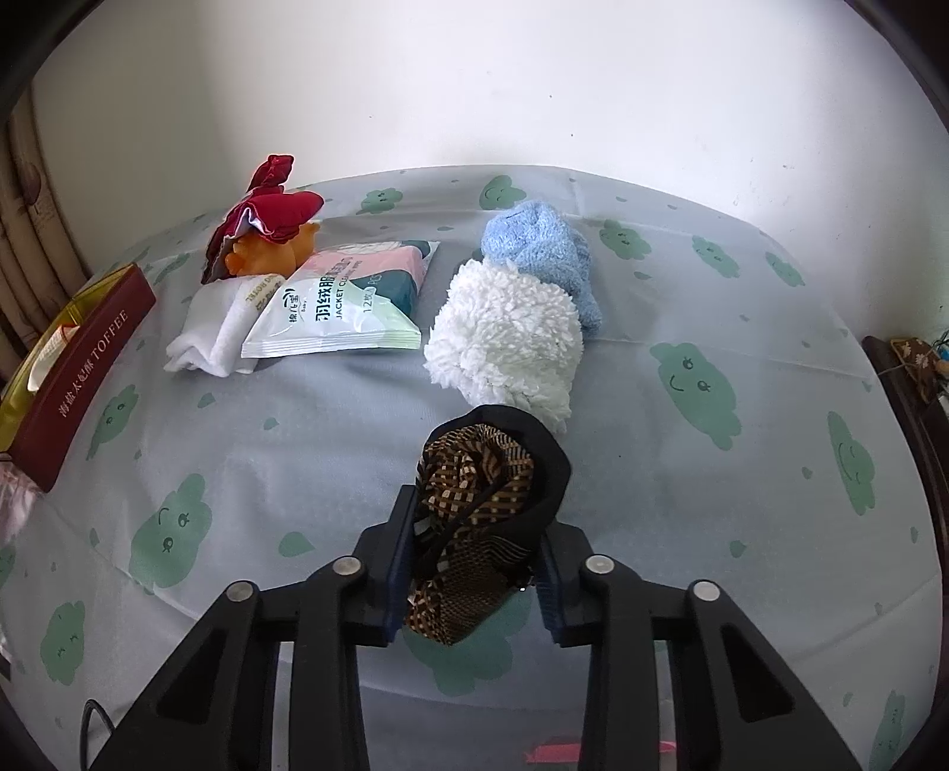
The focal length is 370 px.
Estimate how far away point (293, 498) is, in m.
0.131
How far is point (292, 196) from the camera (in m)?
0.190
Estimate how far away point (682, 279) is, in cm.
22.7
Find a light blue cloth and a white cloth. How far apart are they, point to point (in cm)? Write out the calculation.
Light blue cloth: at (532, 233), depth ≈ 20.1 cm
White cloth: at (505, 341), depth ≈ 13.0 cm
Gap across the image ≈ 8.3 cm
Depth gap = 20.1 - 13.0 = 7.1 cm
Distance = √(gap across the image² + depth gap²) = √(8.3² + 7.1²) = 10.9 cm
